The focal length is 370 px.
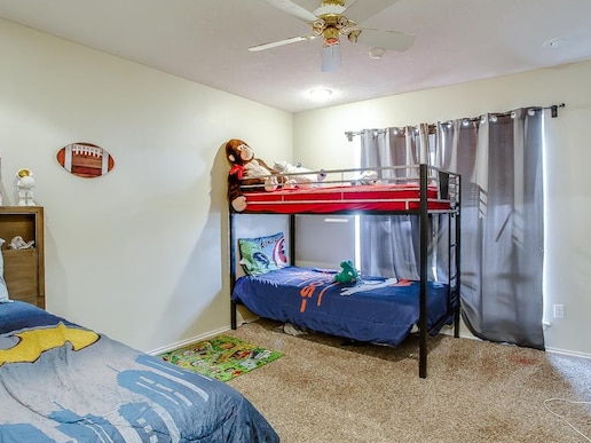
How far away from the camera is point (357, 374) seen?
2.80m

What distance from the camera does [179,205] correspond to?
3.48 m

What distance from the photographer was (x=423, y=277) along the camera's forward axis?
2.76 metres

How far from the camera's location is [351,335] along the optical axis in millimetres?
3161

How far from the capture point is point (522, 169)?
323cm

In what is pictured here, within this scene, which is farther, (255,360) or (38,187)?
(255,360)

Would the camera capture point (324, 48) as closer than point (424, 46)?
Yes

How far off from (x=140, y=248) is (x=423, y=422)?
249 cm

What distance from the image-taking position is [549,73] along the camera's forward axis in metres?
3.14

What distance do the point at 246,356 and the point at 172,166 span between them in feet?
5.97

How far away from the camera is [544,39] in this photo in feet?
8.53

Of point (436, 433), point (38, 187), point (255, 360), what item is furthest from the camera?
point (255, 360)

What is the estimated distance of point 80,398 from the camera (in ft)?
3.66

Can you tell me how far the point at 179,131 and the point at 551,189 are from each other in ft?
11.1

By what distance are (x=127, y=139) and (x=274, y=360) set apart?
220 centimetres

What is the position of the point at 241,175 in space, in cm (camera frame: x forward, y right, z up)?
(383, -56, 48)

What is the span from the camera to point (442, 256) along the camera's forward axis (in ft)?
11.9

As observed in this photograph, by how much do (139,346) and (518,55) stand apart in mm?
3904

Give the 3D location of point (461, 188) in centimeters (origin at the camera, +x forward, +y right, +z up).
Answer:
(353, 160, 32)

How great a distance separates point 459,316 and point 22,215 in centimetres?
369

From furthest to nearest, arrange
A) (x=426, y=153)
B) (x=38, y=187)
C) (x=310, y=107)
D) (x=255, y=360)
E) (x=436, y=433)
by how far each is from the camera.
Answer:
(x=310, y=107)
(x=426, y=153)
(x=255, y=360)
(x=38, y=187)
(x=436, y=433)

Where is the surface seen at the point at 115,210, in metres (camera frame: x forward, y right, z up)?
(3.01, -1.45, 0.09)
